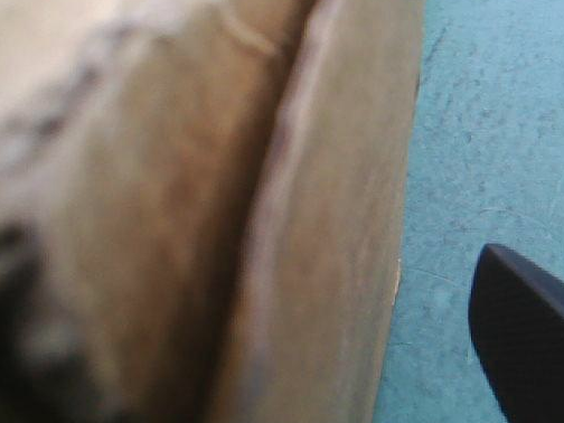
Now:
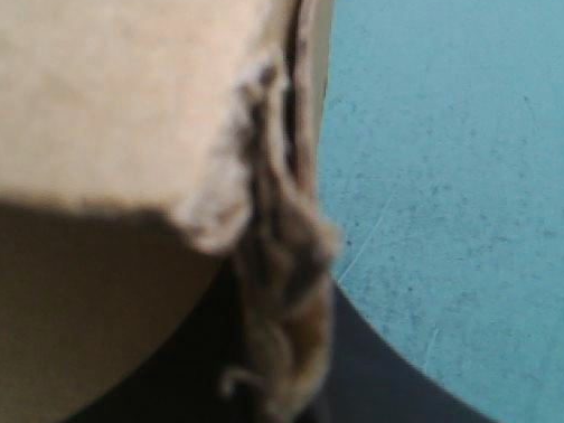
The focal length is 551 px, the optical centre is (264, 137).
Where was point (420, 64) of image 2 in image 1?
out of view
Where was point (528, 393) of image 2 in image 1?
out of view
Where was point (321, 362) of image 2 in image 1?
on the gripper
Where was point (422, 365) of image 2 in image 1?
out of view
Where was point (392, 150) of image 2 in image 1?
out of view
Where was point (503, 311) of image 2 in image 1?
out of view
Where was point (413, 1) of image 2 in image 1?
out of view
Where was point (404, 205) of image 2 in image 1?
out of view
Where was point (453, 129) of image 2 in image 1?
out of view
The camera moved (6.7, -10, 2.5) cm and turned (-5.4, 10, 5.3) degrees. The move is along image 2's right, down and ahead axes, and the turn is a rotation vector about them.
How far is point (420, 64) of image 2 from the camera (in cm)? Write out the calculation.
In image 1: out of view, so can't triangulate
Depth: about 29.1 cm
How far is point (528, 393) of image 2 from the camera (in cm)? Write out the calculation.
In image 1: out of view, so can't triangulate
Depth: about 21.5 cm
